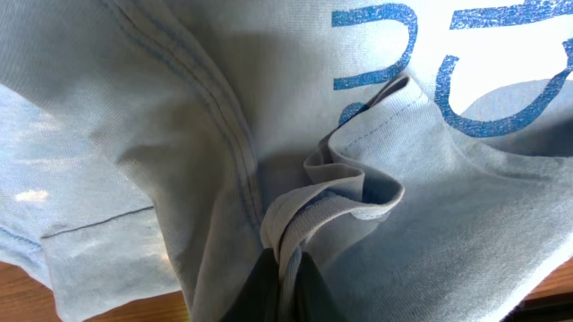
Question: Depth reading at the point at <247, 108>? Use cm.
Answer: 11.6 cm

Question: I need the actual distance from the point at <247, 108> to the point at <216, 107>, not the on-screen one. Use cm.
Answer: 1.2 cm

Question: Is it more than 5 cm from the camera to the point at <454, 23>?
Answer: yes

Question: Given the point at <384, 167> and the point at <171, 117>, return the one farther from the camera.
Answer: the point at <384, 167>

